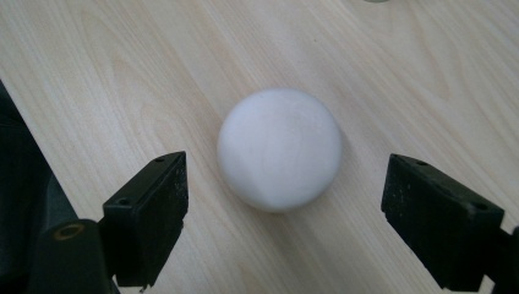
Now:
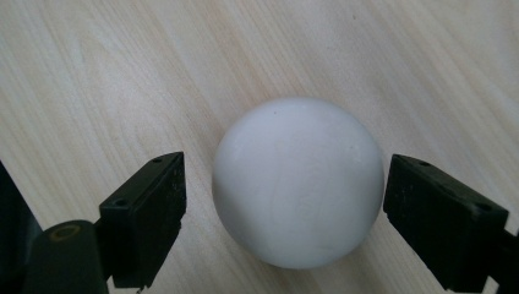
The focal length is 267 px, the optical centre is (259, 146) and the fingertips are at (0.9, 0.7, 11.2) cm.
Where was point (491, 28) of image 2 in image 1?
[410, 45]
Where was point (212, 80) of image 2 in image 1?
[211, 83]
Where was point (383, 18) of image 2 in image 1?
[336, 41]
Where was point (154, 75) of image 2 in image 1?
[168, 84]
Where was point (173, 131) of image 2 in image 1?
[183, 125]
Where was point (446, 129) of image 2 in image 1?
[389, 116]
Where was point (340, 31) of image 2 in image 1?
[306, 49]
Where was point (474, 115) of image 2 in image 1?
[408, 105]
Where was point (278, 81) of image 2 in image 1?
[261, 84]
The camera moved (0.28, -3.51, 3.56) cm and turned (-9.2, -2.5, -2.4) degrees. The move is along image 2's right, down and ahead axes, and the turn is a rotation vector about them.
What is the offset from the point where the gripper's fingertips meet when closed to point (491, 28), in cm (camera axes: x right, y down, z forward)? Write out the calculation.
Match in image 1: (410, 45)
Lens distortion: small
Corrected for the turn = (410, 45) rotated by (9.2, 2.5, 2.4) degrees = (444, -4)
Parallax in x = 444 - 491 = -47 px
Pixels from centre = 444 - 259 = 185 px
Depth = (focal length · move right - pixels from centre · move ahead) / parallax = (267 · 0.28 - 185 · 3.56) / (-47) = (74.76 - 658.6) / (-47) = -583.84 / (-47) = 12.4 cm
Right of the camera = (x - centre x) · depth / focal length = (491 - 259) · 12.4 / 267 = 10.8 cm
Down from the camera = (y - centre y) · depth / focal length = (28 - 146) · 12.4 / 267 = -5.5 cm
From the fingertips = (right, down, depth) - fingertips = (10.8, -5.5, 12.4) - (0.9, 0.7, 11.2) = (9.9, -6.2, 1.2) cm
Between the fingers? no
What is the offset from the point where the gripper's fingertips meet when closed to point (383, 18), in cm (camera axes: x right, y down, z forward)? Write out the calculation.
Match in image 1: (336, 41)
Lens distortion: small
Corrected for the turn = (336, 41) rotated by (9.2, 2.5, 2.4) degrees = (361, -10)
Parallax in y = -10 - 18 = -28 px
Pixels from centre = -10 - 146 = -156 px
Depth = (focal length · move down - pixels from centre · move ahead) / parallax = (267 · (-3.51) - (-156) · 3.56) / (-28) = (-937.17 - (-555.36)) / (-28) = -381.81 / (-28) = 13.6 cm
Right of the camera = (x - centre x) · depth / focal length = (383 - 259) · 13.6 / 267 = 6.3 cm
Down from the camera = (y - centre y) · depth / focal length = (18 - 146) · 13.6 / 267 = -6.5 cm
From the fingertips = (right, down, depth) - fingertips = (6.3, -6.5, 13.6) - (0.9, 0.7, 11.2) = (5.4, -7.2, 2.4) cm
Between the fingers? no
